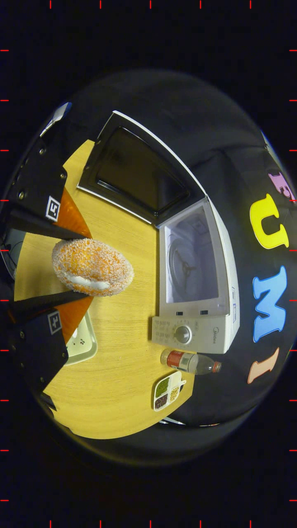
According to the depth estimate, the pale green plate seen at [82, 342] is 0.212 m from the camera.
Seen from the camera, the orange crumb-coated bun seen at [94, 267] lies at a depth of 0.106 m.
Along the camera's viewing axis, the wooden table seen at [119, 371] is 0.244 m out.
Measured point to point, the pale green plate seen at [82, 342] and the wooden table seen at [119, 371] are 0.132 m apart.
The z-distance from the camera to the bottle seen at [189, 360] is 0.270 m.
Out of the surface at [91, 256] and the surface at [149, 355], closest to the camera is the surface at [91, 256].
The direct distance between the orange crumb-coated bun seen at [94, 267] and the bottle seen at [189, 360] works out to 0.360 m.
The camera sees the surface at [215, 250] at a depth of 0.276 m.
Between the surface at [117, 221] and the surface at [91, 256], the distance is 0.278 m.
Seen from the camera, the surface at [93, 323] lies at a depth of 0.247 m.
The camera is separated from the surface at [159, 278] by 0.424 m.
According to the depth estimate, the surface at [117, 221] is 0.358 m from the camera.
